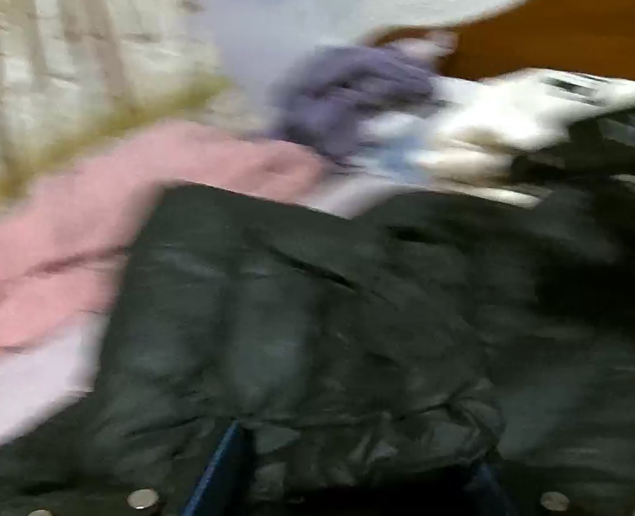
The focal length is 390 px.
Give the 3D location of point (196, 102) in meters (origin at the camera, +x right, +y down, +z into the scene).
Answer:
(-0.424, -0.559, 1.236)

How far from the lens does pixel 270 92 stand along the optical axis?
140.6 centimetres

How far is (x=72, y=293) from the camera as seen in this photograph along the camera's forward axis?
21.93 inches

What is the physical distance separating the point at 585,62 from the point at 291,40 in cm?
113.0

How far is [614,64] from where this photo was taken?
54.7cm

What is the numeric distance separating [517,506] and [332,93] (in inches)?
31.42

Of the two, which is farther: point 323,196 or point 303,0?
point 303,0

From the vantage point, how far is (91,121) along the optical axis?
1011 mm

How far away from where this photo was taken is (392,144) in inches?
28.88

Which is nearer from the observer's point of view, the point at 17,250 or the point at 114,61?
the point at 17,250

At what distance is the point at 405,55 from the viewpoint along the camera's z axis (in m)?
0.687

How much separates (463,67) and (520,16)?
240mm

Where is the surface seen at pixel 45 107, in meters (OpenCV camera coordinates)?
(-0.864, -0.521, 0.936)

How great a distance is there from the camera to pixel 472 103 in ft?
1.506

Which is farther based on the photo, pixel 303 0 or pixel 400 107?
pixel 303 0

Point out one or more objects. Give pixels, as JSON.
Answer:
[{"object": "black puffer jacket", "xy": [345, 313]}]

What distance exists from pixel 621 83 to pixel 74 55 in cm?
136.0

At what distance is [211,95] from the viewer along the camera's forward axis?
1.268m
